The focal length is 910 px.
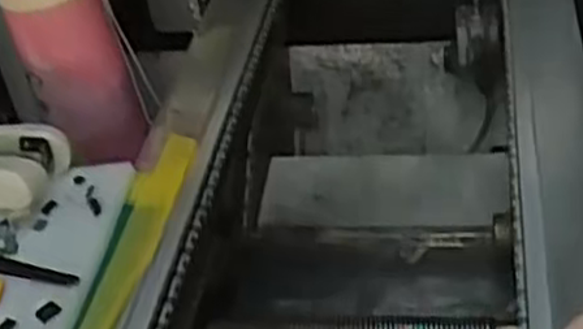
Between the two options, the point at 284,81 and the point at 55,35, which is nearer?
the point at 55,35

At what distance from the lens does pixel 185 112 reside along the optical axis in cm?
59.4

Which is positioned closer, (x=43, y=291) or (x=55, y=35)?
(x=43, y=291)

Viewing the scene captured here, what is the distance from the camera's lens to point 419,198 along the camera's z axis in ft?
2.323

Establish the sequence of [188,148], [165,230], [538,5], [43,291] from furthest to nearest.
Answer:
[538,5] → [188,148] → [165,230] → [43,291]

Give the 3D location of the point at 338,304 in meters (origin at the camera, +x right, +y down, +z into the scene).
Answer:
(0.032, 0.094, 0.608)

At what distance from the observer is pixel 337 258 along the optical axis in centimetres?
60.5

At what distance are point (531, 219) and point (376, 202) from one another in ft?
0.732

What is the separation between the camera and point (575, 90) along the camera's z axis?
0.722 metres

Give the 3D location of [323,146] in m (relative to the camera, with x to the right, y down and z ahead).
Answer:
(0.028, -0.016, 0.807)

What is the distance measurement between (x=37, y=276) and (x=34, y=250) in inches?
1.08

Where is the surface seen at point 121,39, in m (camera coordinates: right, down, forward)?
(-0.120, -0.089, 0.659)

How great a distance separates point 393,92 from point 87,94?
26.4cm

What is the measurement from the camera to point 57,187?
1.754ft

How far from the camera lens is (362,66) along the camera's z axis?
75.8 centimetres

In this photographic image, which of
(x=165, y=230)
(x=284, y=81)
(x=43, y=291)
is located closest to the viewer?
(x=43, y=291)

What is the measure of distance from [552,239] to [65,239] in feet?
0.857

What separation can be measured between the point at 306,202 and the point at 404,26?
1.766 feet

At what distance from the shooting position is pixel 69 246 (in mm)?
494

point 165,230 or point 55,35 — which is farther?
point 55,35

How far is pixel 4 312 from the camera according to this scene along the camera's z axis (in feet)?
1.514

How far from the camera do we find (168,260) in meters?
0.506
